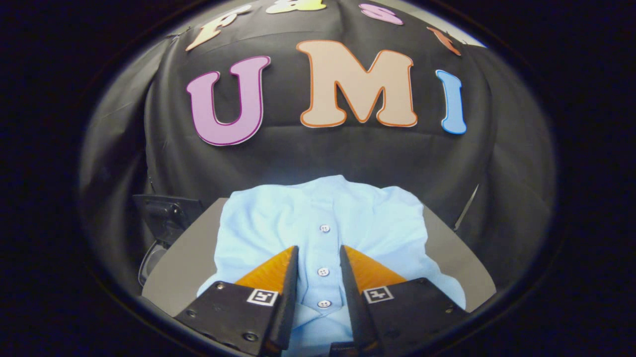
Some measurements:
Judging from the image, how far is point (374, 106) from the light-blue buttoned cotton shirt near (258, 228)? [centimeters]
They're about 37.3 centimetres apart.
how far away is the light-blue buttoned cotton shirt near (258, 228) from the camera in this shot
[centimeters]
About 15.0 centimetres.
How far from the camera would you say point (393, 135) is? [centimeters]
Its depth is about 37.5 centimetres.
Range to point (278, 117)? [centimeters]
Estimated at 34.6 centimetres.
